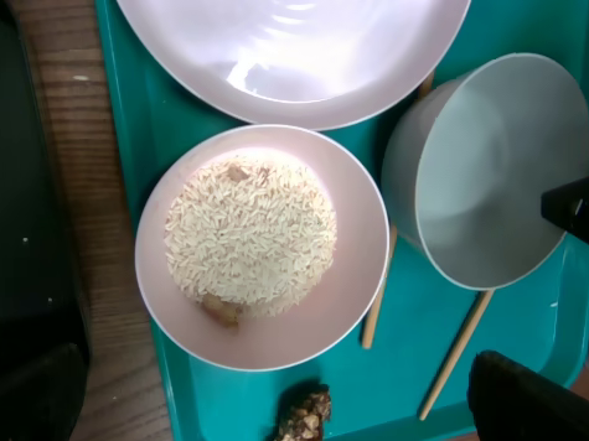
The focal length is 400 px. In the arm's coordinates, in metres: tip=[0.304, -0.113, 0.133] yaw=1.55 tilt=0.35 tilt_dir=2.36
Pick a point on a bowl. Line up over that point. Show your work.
Bowl: at (279, 341)
Where the gripper would land: (221, 242)
Gap right in the picture: about 0.028 m
Gap up in the picture: about -0.051 m
Picture right, in the arm's axes = (cos(yaw), sin(yaw)) = (cos(1.55), sin(1.55)) = (0.021, 1.000)
Picture up, in the arm's axes = (-sin(yaw), cos(yaw)) = (-1.000, 0.021)
Move = gap right * picture right + gap up * picture up = 0.028 * (0.021, 1.000) + (-0.051) * (-1.000, 0.021) = (0.052, 0.027) m
Target = tip + move = (0.304, -0.113) + (0.052, 0.027) = (0.356, -0.086) m
Distance to move = sqrt(0.052^2 + 0.027^2) = 0.059 m
Lined up before the move (within 0.02 m)? 0.059 >= 0.02, so no
